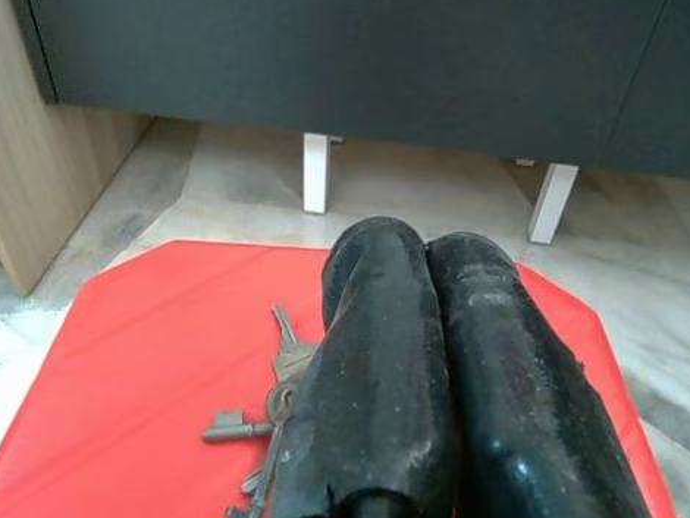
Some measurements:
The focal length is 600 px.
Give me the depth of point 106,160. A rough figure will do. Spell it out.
One hundred six centimetres.
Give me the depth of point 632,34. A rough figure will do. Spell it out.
Seventy centimetres.
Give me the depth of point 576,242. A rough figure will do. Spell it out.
One hundred four centimetres.
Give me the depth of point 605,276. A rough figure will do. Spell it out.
Ninety-eight centimetres.
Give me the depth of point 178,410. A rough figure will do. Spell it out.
Twenty-five centimetres.
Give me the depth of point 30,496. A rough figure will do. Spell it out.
Twenty-three centimetres.
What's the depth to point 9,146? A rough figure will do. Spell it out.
Eighty centimetres.
